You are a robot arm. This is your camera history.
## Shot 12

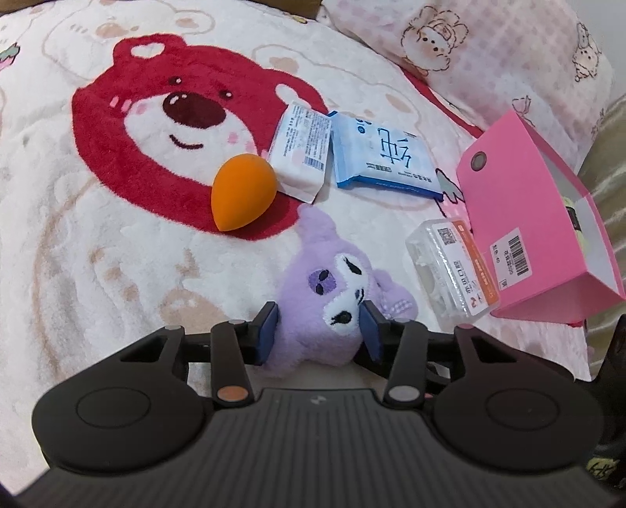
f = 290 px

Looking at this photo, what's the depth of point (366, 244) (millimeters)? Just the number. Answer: 217
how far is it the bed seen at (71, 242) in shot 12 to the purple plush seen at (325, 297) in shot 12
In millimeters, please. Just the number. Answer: 143
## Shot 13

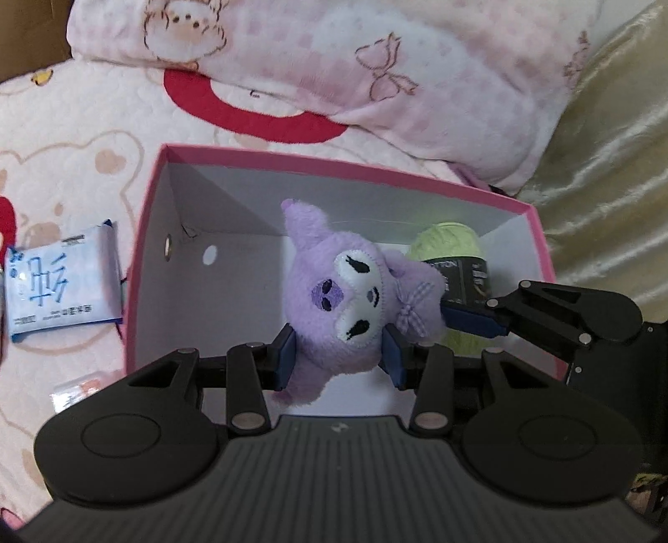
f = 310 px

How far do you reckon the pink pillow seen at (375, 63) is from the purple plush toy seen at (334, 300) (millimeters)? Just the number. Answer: 242
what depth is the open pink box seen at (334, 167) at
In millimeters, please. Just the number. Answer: 174
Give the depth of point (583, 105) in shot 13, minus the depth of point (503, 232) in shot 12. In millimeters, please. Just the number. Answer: 196
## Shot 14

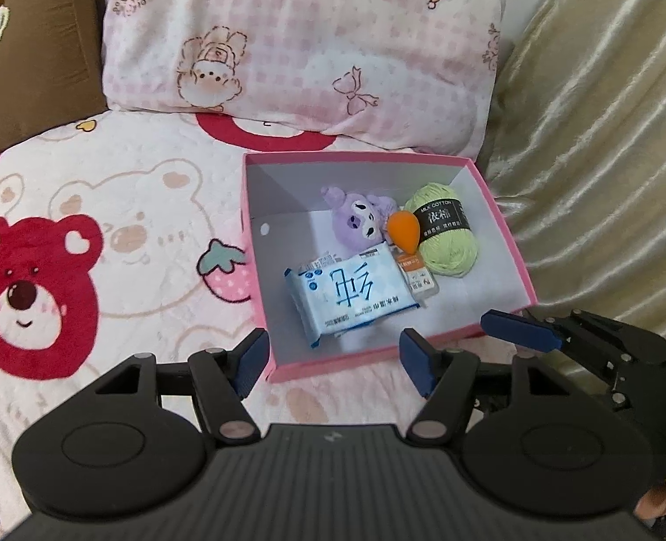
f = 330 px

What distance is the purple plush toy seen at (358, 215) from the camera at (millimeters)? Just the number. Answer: 378
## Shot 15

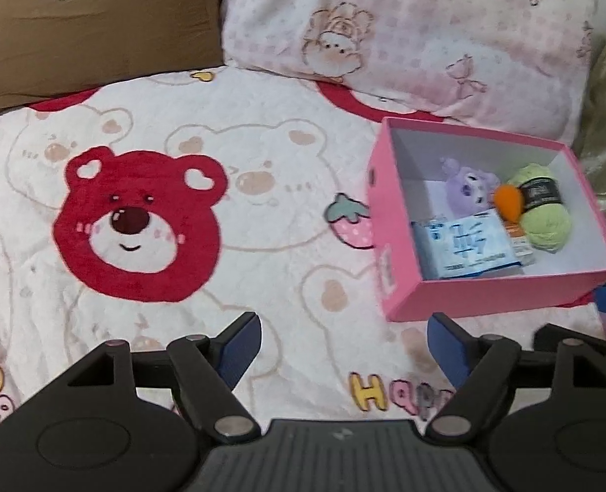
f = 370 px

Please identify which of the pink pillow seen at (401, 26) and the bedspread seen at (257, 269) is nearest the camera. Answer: bedspread
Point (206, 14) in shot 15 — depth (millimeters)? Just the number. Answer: 484
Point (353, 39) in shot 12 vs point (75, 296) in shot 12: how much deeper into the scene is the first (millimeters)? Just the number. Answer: 274
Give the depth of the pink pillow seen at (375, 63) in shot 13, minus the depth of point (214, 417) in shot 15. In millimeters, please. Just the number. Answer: 190
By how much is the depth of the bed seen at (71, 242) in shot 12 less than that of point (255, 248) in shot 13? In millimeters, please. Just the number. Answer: 129
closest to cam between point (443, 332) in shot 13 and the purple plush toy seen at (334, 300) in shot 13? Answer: purple plush toy seen at (334, 300) in shot 13
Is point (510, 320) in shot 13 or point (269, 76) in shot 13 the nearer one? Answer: point (510, 320) in shot 13
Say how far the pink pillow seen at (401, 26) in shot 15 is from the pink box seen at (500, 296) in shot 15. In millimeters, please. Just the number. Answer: 413
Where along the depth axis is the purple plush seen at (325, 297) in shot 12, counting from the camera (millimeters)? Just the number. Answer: 137
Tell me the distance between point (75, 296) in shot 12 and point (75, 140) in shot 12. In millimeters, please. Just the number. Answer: 114
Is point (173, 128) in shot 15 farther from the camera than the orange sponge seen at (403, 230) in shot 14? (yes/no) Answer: Yes.
